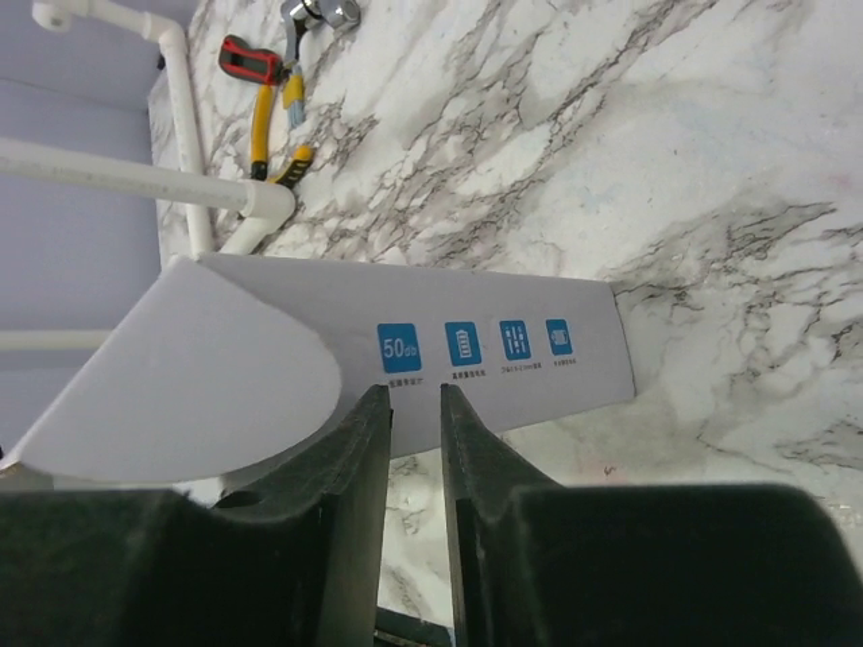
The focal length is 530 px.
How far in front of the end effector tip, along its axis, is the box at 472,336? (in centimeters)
3.7
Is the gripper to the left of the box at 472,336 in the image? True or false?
True.
